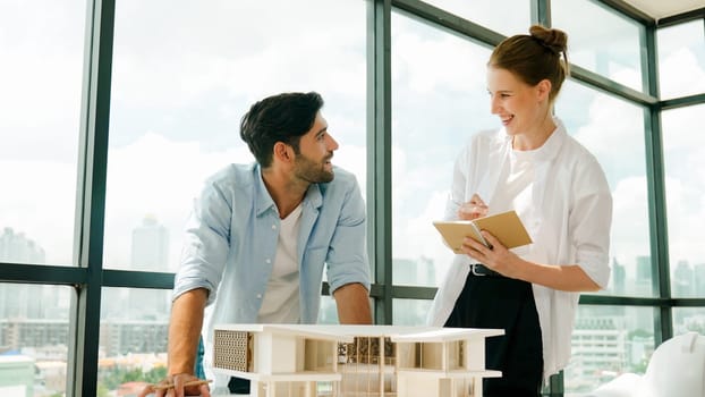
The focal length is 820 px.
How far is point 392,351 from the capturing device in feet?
4.47

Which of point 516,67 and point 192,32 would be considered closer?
point 516,67

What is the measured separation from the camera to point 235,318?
2168 mm

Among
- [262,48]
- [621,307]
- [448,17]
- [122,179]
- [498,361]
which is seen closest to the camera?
[498,361]

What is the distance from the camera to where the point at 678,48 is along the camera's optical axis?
5398mm

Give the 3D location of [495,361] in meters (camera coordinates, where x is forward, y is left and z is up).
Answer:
(2.16, -0.38, -0.43)

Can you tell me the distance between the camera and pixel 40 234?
239 cm

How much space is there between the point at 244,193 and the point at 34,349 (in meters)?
0.78

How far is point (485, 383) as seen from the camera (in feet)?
7.06

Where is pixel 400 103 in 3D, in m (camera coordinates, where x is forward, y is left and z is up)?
(3.59, -0.21, 0.42)

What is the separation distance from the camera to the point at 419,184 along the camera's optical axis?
3646 mm

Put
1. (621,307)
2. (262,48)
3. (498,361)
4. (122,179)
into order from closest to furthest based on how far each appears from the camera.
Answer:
(498,361)
(122,179)
(262,48)
(621,307)

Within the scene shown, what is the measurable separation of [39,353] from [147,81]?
928 millimetres

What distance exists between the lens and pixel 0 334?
229 cm

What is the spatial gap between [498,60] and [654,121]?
11.4 feet

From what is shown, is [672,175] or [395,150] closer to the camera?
[395,150]

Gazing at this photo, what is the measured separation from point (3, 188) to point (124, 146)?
1.32 ft

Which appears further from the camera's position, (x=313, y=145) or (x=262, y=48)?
(x=262, y=48)

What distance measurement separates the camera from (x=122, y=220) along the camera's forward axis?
8.43 feet

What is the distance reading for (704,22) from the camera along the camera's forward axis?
208 inches

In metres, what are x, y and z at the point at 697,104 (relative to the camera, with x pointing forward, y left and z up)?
(5.27, -2.23, 0.60)

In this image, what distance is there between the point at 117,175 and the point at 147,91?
1.02 feet

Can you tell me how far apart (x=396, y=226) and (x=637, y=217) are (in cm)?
236
